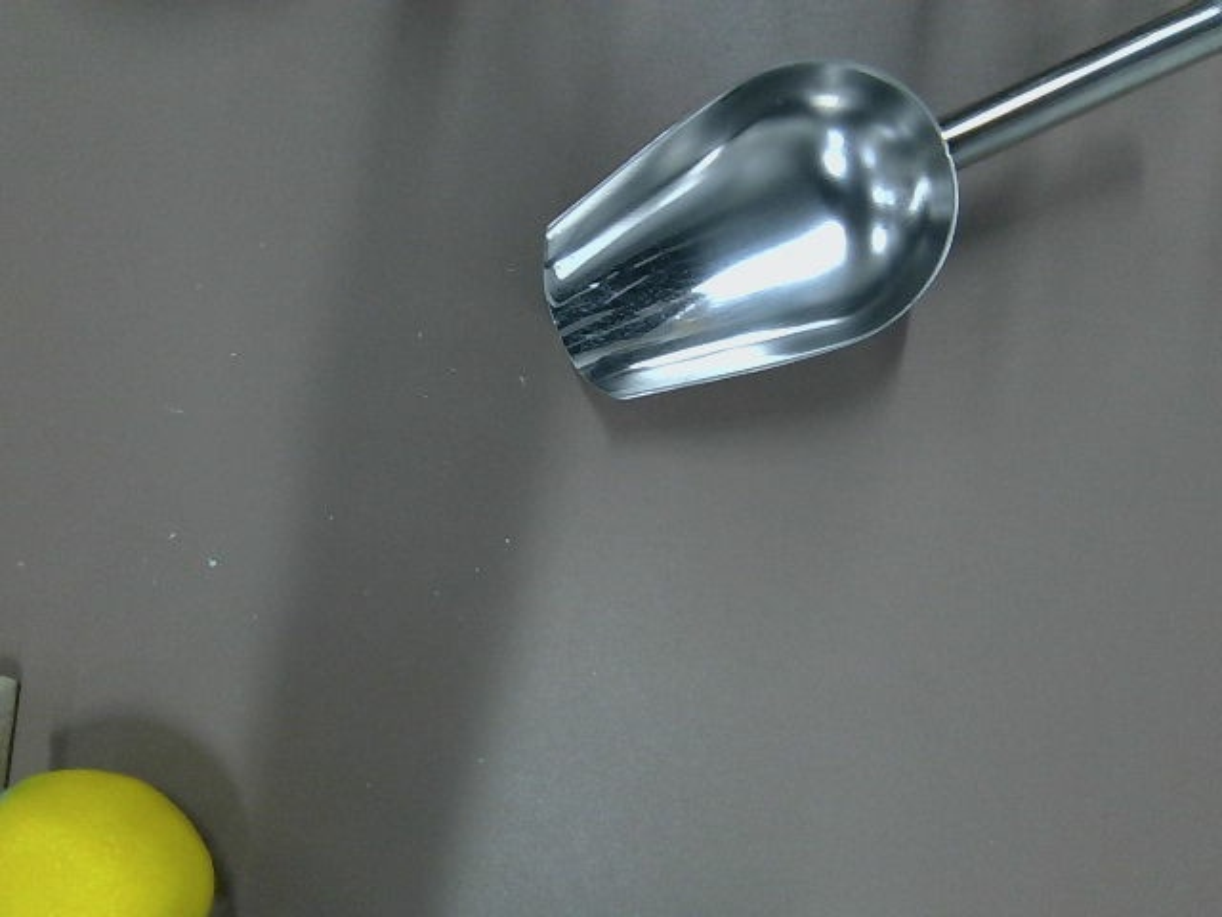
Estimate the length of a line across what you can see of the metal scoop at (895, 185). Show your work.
Real size ≈ 7.9 cm
Edges: (855, 65), (928, 282)
Size in pixels = √((928 − 855)² + (282 − 65)²) = 229 px
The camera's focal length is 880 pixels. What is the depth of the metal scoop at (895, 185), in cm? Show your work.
Depth = focal length × real size / size in pixels = 880 × 7.9 / 229 = 30.4 cm
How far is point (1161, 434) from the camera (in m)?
0.339
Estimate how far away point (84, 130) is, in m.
0.354
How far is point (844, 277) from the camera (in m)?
0.314
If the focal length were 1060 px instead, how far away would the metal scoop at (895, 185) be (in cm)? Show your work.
Depth = focal length × real size / size in pixels = 1060 × 7.9 / 229 = 36.6 cm
